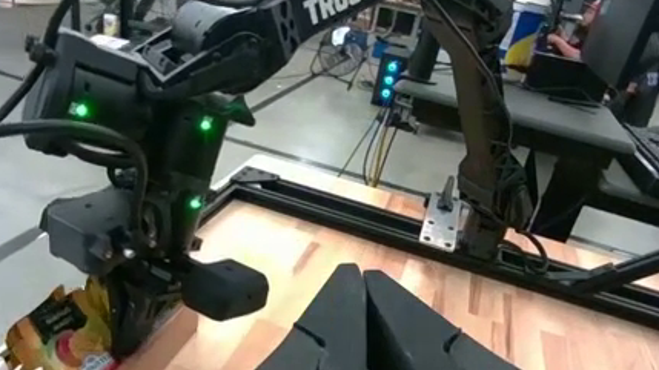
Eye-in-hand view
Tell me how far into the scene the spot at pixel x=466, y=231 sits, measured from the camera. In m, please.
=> 0.679m
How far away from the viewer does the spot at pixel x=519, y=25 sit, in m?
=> 1.130m
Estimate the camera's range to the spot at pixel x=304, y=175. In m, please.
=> 0.844m
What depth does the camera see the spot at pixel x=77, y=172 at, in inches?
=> 93.1in
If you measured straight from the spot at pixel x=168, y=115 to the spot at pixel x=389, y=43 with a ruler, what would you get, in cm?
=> 433.0cm
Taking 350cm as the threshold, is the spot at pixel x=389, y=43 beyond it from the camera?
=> yes
